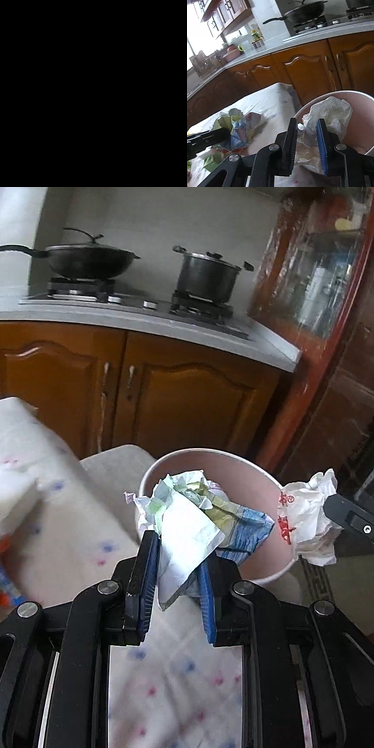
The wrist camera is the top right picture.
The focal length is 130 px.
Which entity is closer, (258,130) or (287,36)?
(258,130)

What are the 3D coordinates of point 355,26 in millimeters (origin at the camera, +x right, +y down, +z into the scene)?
(338, -316, 488)

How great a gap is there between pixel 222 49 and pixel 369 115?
86.57 inches

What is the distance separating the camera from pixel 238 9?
3.924ft

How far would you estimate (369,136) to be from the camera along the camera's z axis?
28.4cm

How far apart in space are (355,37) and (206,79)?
1.654 m

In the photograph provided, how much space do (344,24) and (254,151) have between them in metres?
0.717

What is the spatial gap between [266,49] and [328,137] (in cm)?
97.3

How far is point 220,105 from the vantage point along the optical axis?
1.524 metres

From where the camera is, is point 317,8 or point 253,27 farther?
point 253,27

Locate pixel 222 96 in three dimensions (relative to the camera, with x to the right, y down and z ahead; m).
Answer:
(-0.722, 0.044, 1.554)

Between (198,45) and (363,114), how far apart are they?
243.5 centimetres

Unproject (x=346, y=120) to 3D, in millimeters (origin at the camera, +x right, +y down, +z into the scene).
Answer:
(66, 28, 121)

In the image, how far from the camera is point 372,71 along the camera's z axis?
57.5 cm

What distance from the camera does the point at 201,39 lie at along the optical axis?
1.875 metres

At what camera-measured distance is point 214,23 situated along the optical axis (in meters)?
1.640

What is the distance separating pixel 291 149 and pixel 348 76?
0.735 metres

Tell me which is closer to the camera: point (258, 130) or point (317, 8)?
point (258, 130)

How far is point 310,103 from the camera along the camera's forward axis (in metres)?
0.324

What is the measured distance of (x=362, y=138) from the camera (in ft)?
1.025

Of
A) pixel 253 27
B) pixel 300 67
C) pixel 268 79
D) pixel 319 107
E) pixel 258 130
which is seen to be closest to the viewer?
pixel 319 107

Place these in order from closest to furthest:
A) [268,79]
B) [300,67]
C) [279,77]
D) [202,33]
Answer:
[300,67] → [279,77] → [268,79] → [202,33]

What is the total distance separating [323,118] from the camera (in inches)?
4.39
